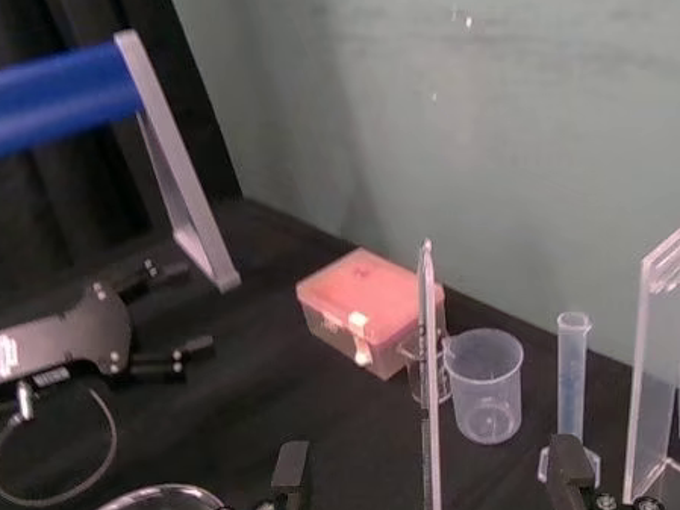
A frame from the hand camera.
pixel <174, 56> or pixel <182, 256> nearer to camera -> pixel <182, 256>
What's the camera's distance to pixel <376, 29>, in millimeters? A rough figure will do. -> 918 millimetres
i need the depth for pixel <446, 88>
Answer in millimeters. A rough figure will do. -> 858 millimetres
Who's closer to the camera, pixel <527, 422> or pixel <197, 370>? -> pixel <527, 422>
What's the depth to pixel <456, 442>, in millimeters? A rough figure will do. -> 442 millimetres
